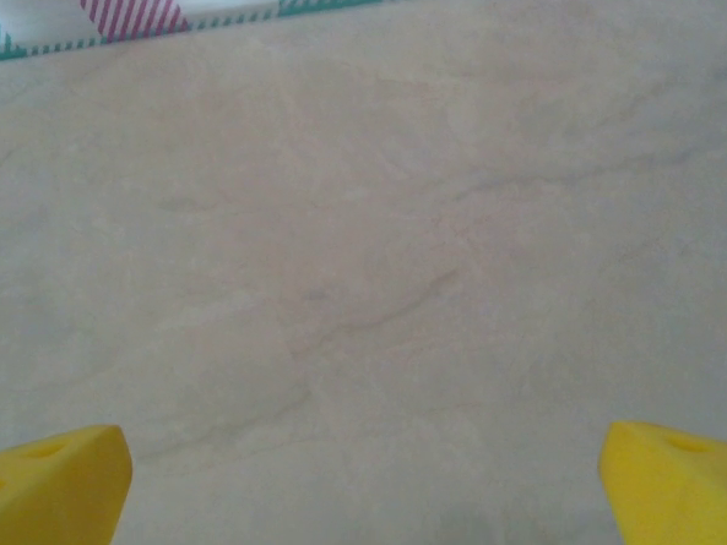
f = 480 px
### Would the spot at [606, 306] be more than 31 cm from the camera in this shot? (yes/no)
no

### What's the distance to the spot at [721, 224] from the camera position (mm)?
approximately 241 mm

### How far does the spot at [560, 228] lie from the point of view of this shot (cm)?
approximately 25.4 cm

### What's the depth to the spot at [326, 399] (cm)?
approximately 23.1 cm

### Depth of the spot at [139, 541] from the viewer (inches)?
approximately 8.4 in

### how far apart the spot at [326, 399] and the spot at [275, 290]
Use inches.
approximately 2.7 in

